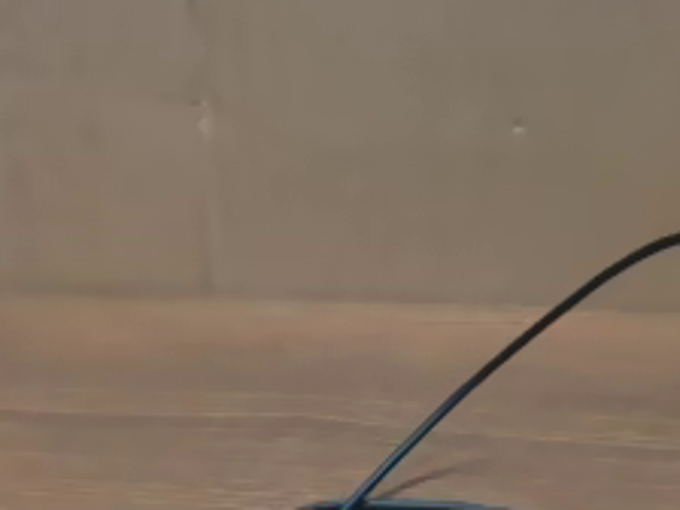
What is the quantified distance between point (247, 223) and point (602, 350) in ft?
0.775

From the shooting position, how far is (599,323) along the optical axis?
60.0cm

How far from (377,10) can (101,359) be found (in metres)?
0.256

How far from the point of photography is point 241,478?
45.2 cm

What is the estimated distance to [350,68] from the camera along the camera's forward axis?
59.6cm

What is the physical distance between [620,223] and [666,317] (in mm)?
67

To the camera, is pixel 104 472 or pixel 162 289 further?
pixel 162 289

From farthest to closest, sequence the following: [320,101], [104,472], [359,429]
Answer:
[320,101] > [359,429] > [104,472]

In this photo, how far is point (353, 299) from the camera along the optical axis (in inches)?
25.34

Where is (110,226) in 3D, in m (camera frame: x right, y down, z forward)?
(-0.147, -0.017, 0.653)

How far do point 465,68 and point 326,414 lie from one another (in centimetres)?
22.3

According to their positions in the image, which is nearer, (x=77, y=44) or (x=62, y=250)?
(x=77, y=44)

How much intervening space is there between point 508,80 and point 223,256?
0.212 m

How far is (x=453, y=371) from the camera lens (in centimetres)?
54.4

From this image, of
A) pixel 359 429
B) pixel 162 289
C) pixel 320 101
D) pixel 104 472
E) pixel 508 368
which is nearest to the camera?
pixel 104 472

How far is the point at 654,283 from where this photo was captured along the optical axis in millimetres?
613

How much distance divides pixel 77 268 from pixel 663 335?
1.245 feet

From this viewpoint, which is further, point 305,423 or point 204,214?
point 204,214

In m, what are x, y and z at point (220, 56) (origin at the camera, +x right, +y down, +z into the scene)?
(-0.070, -0.117, 0.605)

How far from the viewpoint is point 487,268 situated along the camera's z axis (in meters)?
0.626

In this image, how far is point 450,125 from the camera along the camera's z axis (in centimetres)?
59.9

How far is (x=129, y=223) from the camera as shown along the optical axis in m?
0.650

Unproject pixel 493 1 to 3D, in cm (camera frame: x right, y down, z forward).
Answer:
(8.9, -14.3, 57.2)
